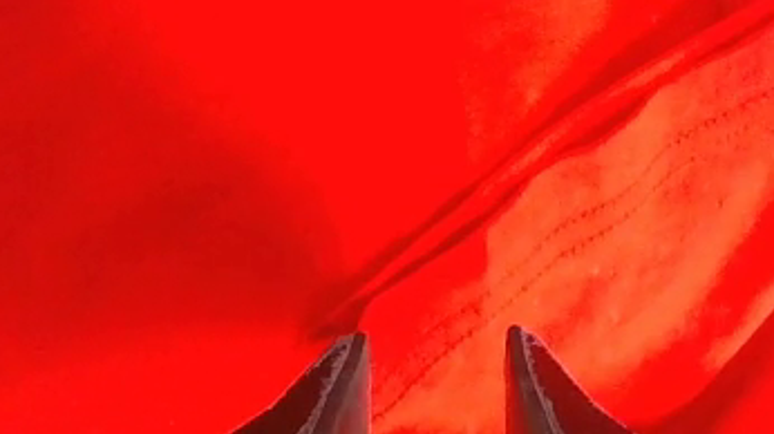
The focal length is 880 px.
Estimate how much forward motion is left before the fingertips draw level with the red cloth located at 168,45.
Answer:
1.8 cm.
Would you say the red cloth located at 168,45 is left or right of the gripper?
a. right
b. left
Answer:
b
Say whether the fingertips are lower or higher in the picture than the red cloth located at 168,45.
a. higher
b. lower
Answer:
b
